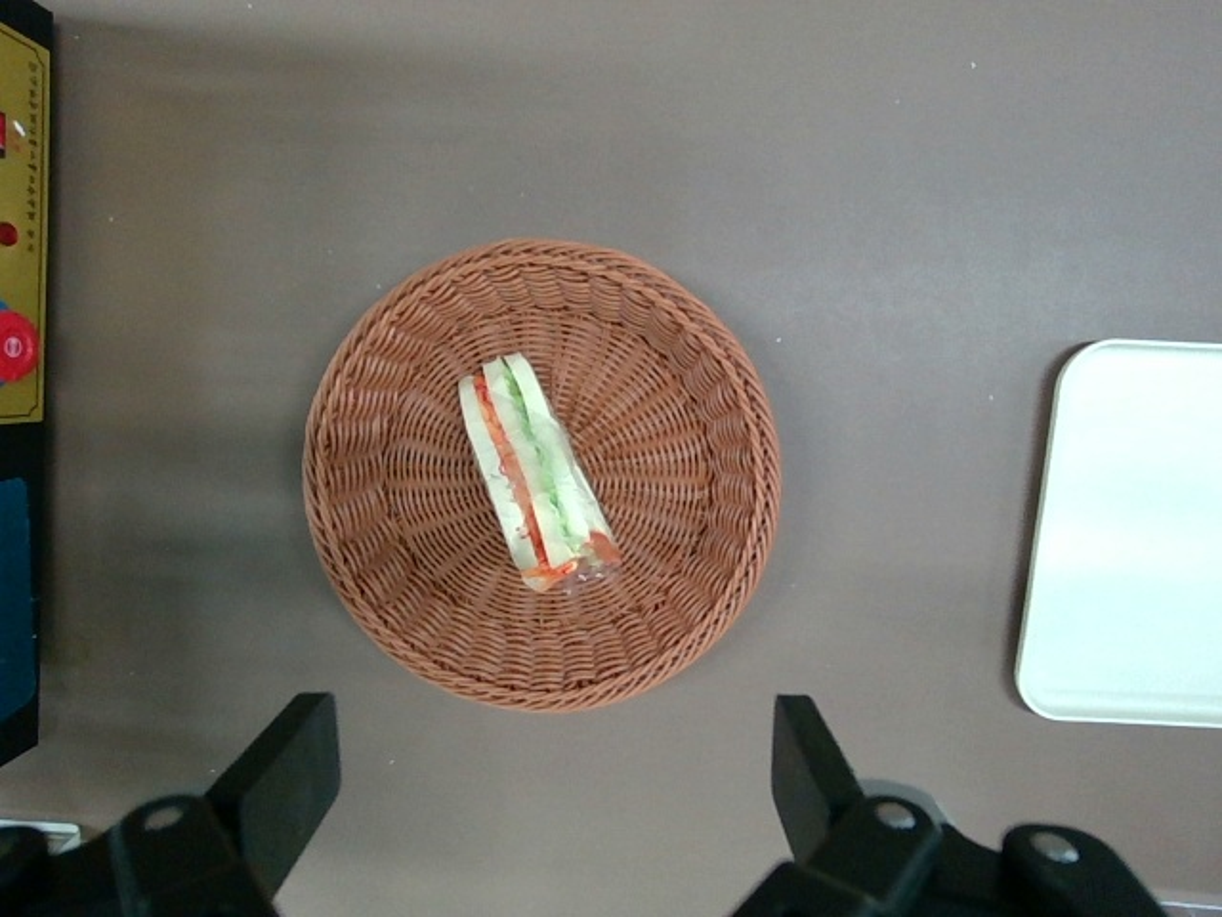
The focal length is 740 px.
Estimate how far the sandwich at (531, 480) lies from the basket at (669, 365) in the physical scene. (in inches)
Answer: about 5.1 inches
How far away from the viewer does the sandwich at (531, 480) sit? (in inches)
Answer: about 16.0 inches
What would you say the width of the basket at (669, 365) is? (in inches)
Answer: about 11.4 inches
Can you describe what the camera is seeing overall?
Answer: The view looks down on a grey surface with a round brown wicker basket in the middle, holding a wrapped sandwich. A white tray is partly visible on the right, and a black, yellow and blue object with red parts is at the left edge. Two black gripper fingers reach in from the bottom.
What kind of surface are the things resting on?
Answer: A plain grey surface
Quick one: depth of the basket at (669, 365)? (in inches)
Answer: about 18.8 inches
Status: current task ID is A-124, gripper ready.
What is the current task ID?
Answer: The current task ID is A-124.
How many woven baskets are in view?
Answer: One basket
